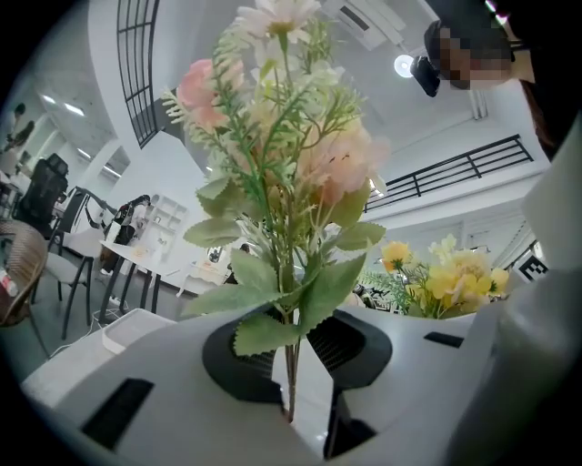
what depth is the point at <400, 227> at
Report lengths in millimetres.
2079 millimetres
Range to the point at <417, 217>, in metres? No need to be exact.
1.85 metres
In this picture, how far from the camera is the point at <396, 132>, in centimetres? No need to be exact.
274 centimetres
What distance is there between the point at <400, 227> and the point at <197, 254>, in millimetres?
4146 millimetres
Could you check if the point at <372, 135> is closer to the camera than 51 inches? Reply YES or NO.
NO
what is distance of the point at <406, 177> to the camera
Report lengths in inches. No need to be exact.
96 inches
